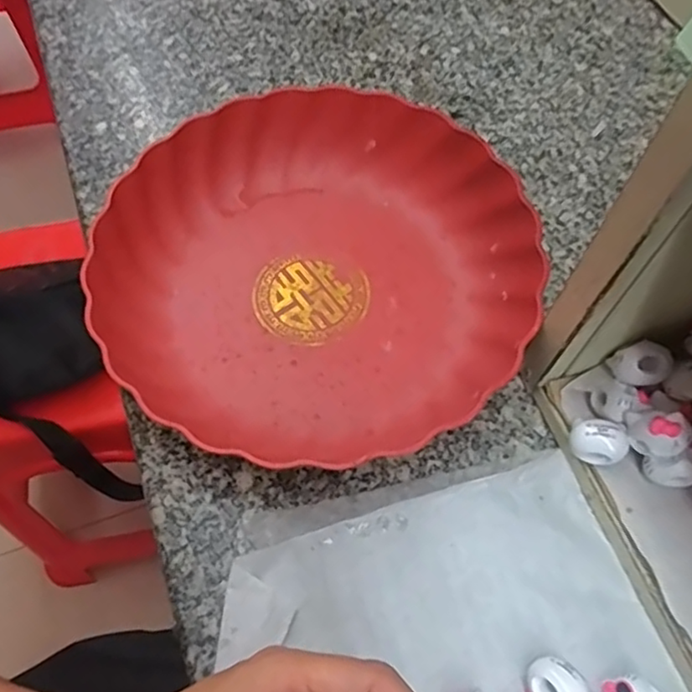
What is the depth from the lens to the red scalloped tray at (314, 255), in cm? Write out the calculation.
Edge pixels: (80, 276), (548, 276)
Physical size parallel to the image plane ≈ 27.0 cm
Size in pixels = 548 − 80 = 468 px
Focal length ≈ 620 px
Distance from the camera = focal length × physical size / size in pixels = 620 × 27.0 / 468 = 35.8 cm
